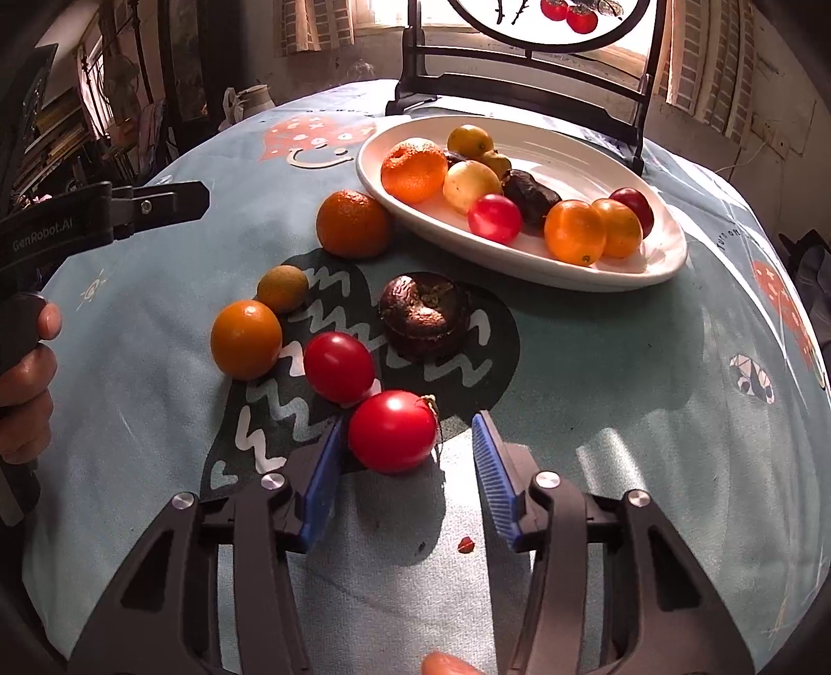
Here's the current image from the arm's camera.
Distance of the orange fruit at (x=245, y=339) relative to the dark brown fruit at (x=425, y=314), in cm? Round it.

They're about 8 cm apart.

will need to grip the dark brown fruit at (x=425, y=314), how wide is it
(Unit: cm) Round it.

Maybe 4 cm.

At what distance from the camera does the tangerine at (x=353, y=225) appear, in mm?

About 161 mm.

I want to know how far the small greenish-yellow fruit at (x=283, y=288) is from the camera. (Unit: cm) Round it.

Its depth is about 15 cm.

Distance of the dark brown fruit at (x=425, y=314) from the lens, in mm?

About 135 mm.

